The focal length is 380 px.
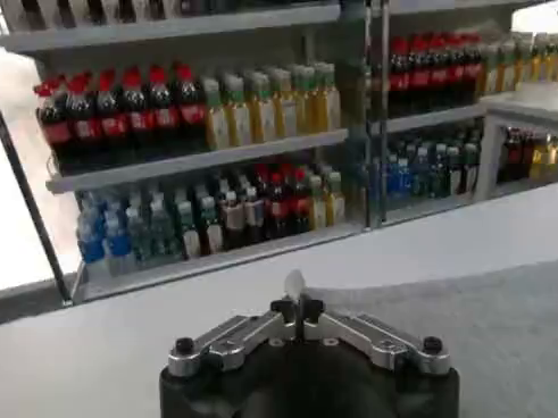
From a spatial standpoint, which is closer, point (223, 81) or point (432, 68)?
point (223, 81)

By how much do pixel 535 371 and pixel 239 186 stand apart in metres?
1.065

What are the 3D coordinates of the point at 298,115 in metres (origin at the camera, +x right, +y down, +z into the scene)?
(0.058, -0.288, 1.159)

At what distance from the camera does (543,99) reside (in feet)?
3.372

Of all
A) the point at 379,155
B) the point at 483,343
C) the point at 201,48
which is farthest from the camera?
the point at 201,48

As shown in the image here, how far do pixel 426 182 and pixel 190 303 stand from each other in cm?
122.4

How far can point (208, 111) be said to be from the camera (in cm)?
107.9

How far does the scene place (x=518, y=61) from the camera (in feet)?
4.431

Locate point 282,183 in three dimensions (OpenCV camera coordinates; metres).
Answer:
(0.010, -0.082, 1.211)

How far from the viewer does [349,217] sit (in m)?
1.329

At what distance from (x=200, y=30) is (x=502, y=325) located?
38.39 inches

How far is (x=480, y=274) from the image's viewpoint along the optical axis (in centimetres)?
35.3

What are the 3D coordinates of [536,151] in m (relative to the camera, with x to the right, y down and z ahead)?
(1.013, -0.226, 1.480)

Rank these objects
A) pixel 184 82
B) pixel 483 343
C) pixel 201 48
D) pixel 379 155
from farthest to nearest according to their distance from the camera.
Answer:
pixel 201 48 > pixel 379 155 > pixel 184 82 > pixel 483 343

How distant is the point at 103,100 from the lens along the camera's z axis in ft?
3.214

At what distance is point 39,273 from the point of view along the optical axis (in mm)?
1701

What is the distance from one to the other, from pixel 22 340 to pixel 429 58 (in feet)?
4.323

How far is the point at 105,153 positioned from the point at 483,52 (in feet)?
4.202

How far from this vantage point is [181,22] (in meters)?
0.968

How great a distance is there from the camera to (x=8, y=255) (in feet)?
5.357

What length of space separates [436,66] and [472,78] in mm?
158

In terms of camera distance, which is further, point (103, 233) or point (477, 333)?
point (103, 233)

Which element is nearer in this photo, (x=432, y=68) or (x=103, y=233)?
(x=103, y=233)
